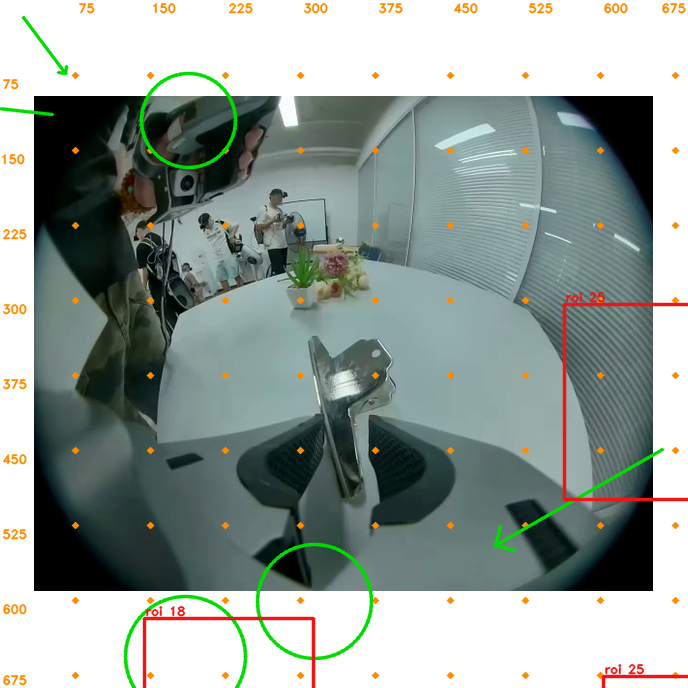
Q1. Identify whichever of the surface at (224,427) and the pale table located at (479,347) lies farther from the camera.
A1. It's the pale table located at (479,347).

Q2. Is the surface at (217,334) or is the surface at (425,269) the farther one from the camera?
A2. The surface at (425,269) is more distant.

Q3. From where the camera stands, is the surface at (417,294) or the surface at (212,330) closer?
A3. That would be the surface at (212,330).

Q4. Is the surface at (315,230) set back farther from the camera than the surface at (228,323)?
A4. yes

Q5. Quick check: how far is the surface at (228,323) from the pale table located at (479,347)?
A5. roughly 18.0 in

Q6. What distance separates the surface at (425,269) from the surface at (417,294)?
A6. It's about 41.7 in.

